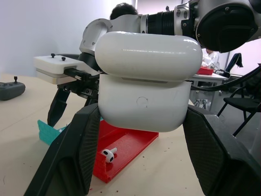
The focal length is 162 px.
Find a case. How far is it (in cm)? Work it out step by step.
Location: (144, 85)
Endpoints: (98, 100), (187, 108)
Apparent size = sqrt((187 - 98)^2 + (108 - 100)^2) = 89 px
True size: about 4.9 cm
Distance from the camera = focal length * true size / apparent size = 162 * 4.9 / 89 = 8.9 cm
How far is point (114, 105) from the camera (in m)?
0.09
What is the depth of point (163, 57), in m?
0.07
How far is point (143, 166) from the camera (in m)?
0.23
